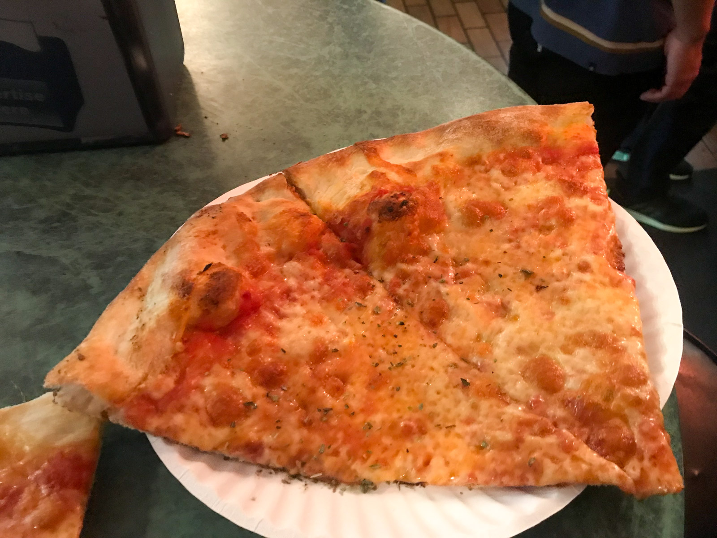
Q1. In this image, is the sneaker at 669,214 narrower than 0.12 ft?
1: No 2: Yes
A1. 1

Q2. What's the range from the camera to the sneaker at 669,214?
1: 6 ft 2: 18 ft 3: 10 ft
A2. 1

